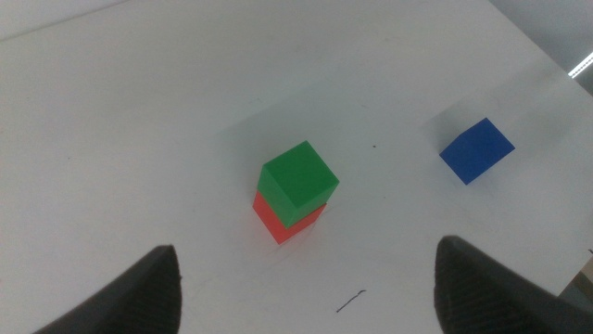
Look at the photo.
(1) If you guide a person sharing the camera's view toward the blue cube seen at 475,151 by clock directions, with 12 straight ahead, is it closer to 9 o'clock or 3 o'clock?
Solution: 3 o'clock
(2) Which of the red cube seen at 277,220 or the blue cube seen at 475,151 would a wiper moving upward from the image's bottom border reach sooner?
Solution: the red cube
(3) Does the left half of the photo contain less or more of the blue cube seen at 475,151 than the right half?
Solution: less
